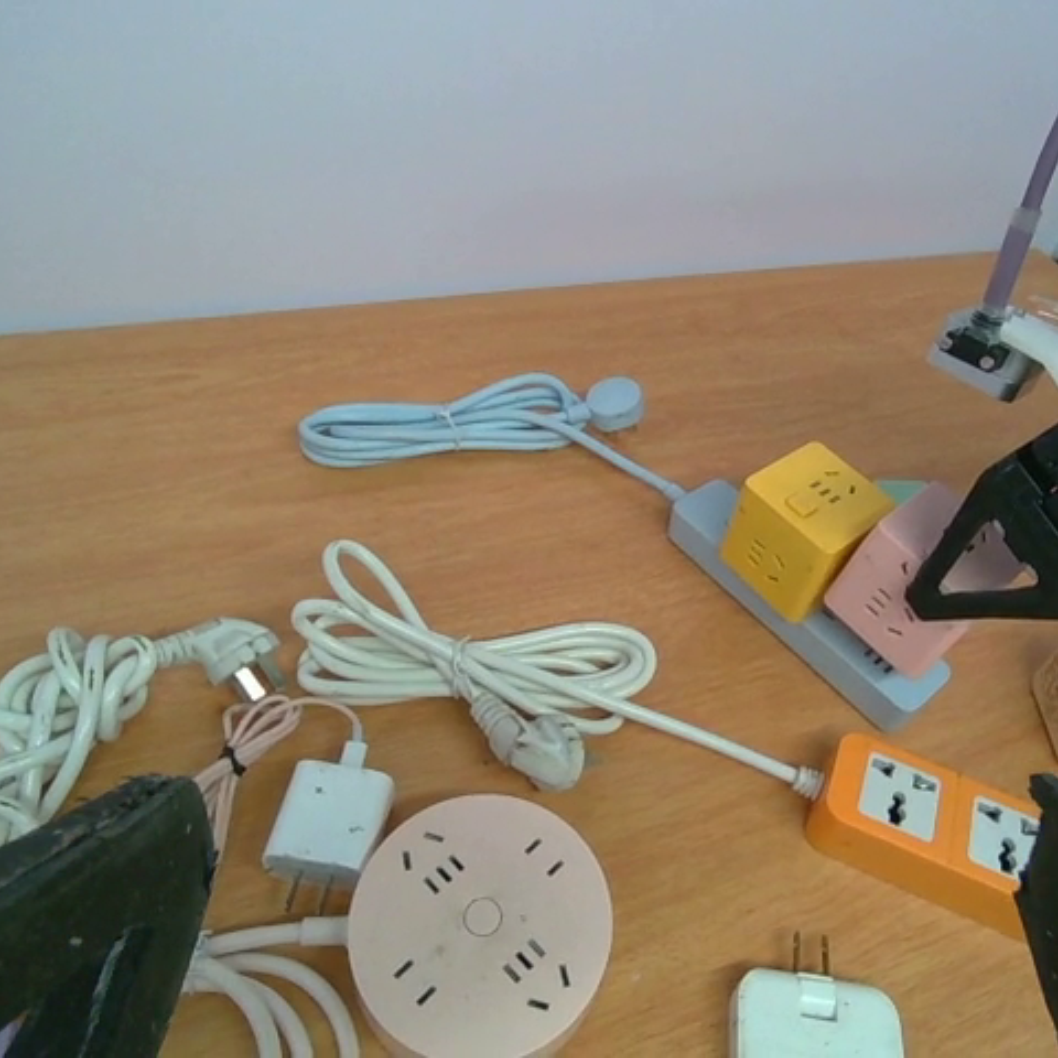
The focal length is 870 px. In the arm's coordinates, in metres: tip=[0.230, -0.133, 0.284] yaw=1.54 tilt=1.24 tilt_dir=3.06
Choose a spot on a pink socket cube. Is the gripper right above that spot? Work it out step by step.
Pink socket cube: pixel (865, 596)
Going straight down, the gripper lands: below the image
Error right in the image: about 0.146 m
Error up in the image: about 0.219 m
Image right, in the arm's axes = (cos(yaw), sin(yaw)) = (cos(1.54), sin(1.54)) = (0.031, 1.000)
Image up, in the arm's axes = (-sin(yaw), cos(yaw)) = (-1.000, 0.031)
Move = error right * image right + error up * image up = 0.146 * (0.031, 1.000) + 0.219 * (-1.000, 0.031) = (-0.214, 0.153) m
Target = tip + move = (0.230, -0.133) + (-0.214, 0.153) = (0.016, 0.020) m
Distance to move = sqrt((-0.214)^2 + 0.153^2) = 0.263 m
Lined up (within 0.02 m)? 0.263 >= 0.02, so no
